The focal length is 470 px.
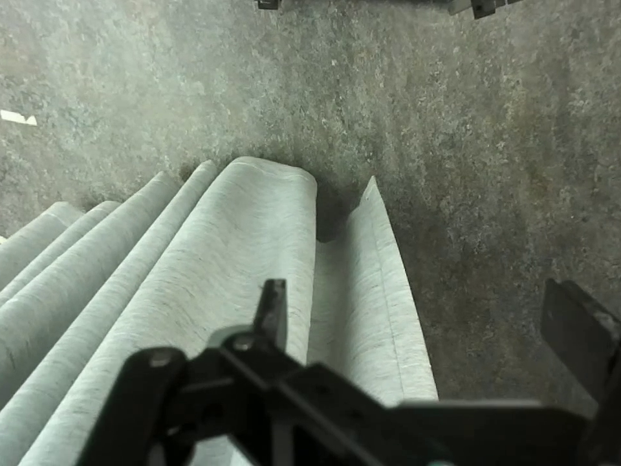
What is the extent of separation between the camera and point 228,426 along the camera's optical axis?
11.7cm

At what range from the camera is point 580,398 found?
1431 mm

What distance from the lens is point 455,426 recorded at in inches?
3.55

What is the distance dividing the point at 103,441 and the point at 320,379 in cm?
4.1

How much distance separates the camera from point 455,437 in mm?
87

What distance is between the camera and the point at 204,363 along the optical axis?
0.382 feet

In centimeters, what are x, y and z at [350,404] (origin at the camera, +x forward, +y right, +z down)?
(8.8, 0.8, 3.2)

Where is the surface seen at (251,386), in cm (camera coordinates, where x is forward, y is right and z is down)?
(10.3, -1.3, 3.3)

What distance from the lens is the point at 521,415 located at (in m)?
0.093

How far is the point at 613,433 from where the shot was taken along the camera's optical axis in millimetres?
77

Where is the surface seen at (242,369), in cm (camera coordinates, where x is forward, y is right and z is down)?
(10.7, -1.5, 3.1)

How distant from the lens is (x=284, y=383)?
3.67 inches

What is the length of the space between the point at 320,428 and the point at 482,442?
0.030 meters

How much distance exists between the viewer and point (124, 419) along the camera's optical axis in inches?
3.57
